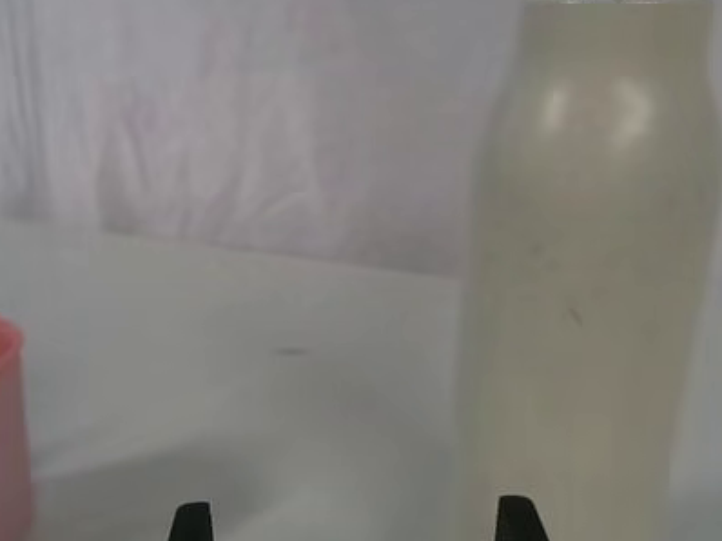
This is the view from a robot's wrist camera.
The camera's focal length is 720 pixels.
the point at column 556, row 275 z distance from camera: 0.182 m
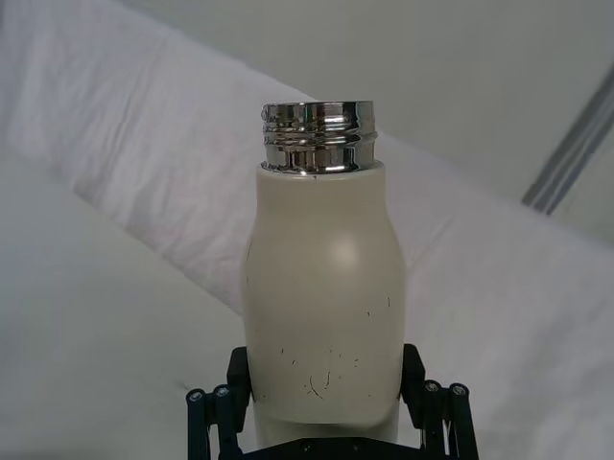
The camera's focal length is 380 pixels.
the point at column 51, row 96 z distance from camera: 0.706 m
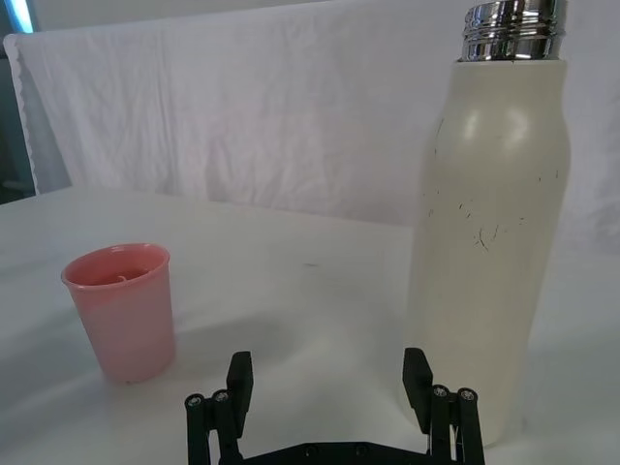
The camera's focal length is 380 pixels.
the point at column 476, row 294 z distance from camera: 0.180 m
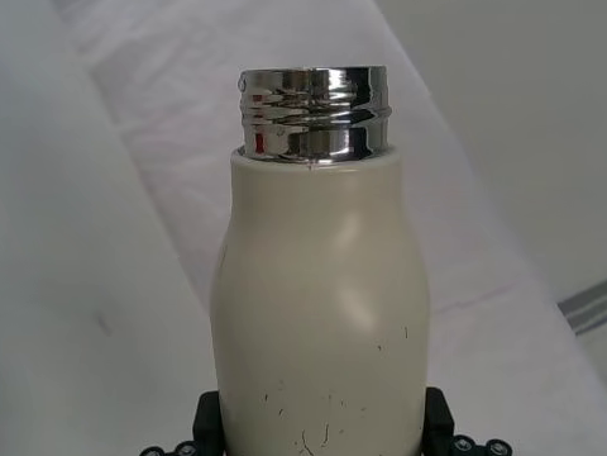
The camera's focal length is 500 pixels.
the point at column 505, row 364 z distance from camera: 0.493 m
